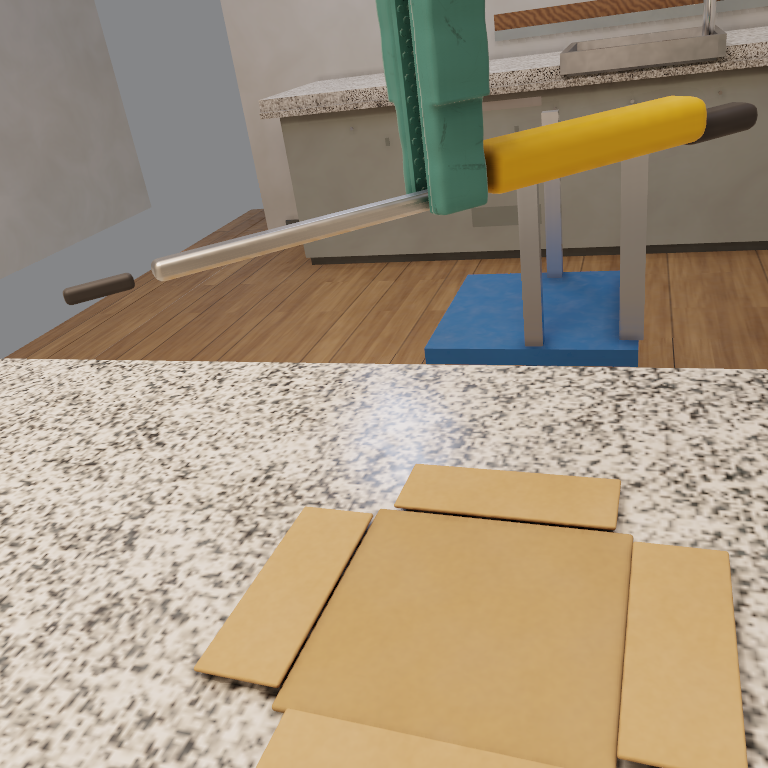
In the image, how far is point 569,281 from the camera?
196.4cm

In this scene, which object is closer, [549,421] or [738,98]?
[549,421]

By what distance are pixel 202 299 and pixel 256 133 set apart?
1.36 m

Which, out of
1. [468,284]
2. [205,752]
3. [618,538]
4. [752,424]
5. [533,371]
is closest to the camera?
[205,752]

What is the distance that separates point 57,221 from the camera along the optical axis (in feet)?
17.44

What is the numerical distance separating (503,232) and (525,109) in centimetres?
60.0

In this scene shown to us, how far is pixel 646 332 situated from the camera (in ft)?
9.26

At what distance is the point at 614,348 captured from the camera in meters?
1.57

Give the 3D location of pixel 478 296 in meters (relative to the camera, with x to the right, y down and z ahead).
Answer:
(0.251, -0.233, 1.956)

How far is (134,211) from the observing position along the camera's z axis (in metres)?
6.12

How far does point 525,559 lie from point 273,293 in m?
3.52

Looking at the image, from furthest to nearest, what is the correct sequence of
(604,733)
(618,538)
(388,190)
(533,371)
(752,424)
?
(388,190) > (533,371) > (752,424) > (618,538) > (604,733)

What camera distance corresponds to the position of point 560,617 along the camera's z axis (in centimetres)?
38.1

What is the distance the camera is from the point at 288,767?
1.056 feet

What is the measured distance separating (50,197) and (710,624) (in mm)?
5695

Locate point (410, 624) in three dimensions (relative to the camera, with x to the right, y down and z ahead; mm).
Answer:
(14, 128, 391)

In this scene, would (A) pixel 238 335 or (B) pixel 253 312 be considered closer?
(A) pixel 238 335

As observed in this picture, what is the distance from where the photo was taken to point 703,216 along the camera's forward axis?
135.09 inches

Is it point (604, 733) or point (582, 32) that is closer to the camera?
point (604, 733)

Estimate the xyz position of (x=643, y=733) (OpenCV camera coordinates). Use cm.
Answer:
(11.1, 14.9, 31.4)

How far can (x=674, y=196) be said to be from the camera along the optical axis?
3.43m

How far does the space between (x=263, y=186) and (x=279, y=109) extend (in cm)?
111.9

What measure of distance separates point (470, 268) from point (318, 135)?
3.433ft
